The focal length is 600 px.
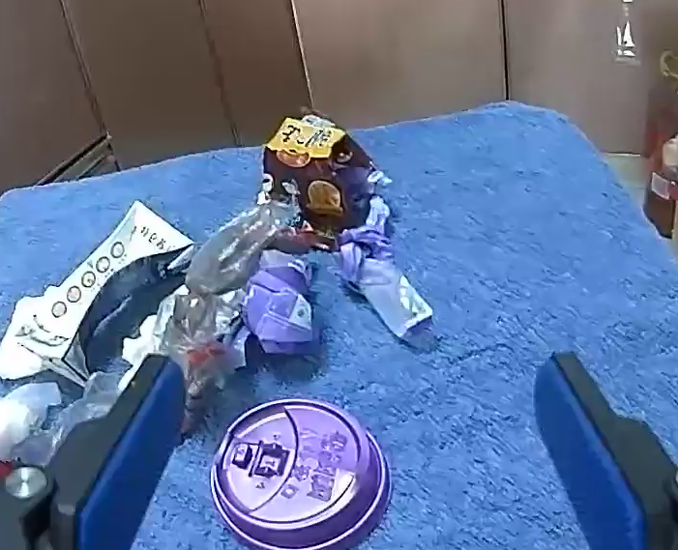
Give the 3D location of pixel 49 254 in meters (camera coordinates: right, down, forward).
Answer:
(-0.242, -0.012, 0.457)

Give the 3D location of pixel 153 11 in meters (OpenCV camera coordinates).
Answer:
(-0.284, -0.388, 0.798)

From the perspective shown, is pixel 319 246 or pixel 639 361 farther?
pixel 319 246

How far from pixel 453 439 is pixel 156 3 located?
2.581 feet

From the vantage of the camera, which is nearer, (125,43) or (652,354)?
(652,354)

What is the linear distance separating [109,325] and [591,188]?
352mm

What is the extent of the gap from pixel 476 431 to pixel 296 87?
108.8 cm

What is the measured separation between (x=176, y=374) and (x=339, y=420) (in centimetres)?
17.0

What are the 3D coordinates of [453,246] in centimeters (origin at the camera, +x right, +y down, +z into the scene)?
(7.4, -1.8, 38.3)

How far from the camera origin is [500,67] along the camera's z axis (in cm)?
108.7

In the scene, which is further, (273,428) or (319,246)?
(319,246)

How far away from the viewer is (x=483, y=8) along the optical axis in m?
1.02

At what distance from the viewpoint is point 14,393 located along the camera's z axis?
30.0 cm

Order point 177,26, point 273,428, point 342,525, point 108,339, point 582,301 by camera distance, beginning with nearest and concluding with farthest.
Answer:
point 342,525
point 273,428
point 582,301
point 108,339
point 177,26

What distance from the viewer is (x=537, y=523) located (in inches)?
9.07

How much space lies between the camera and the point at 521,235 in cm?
38.0

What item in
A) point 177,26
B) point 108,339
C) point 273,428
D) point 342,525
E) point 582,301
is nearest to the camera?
point 342,525

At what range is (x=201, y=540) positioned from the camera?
25.2cm

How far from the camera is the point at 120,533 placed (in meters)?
0.08

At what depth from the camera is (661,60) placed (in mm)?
882

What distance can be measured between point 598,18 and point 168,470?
1.04 m

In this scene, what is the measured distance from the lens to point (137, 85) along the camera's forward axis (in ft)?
2.63

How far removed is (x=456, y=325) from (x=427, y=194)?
0.14 metres
